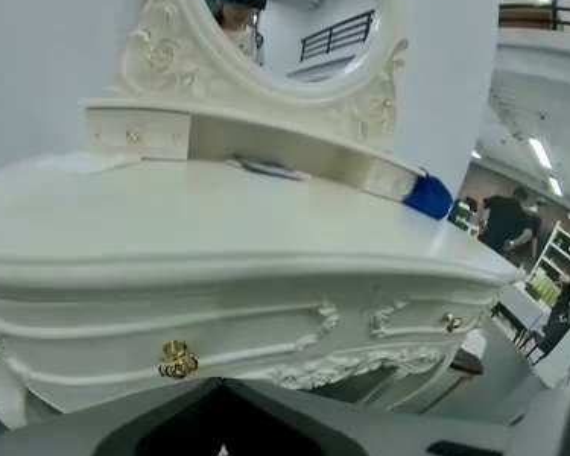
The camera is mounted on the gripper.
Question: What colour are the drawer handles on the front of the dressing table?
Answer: Gold

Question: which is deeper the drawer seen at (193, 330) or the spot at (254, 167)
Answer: The spot at (254, 167)

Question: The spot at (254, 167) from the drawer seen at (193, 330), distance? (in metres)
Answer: 0.328 metres

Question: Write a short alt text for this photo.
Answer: A wrist-camera view of an ornate dressing table with a mirror, in a large room with people in the background.

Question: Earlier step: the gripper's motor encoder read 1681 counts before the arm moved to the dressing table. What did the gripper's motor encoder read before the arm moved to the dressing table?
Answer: 1681 counts

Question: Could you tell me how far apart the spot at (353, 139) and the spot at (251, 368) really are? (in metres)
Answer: 0.578 metres

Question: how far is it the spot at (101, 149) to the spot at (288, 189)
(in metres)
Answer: 0.304 metres

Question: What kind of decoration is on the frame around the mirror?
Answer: The frame has raised, carved scrolls and floral shapes.

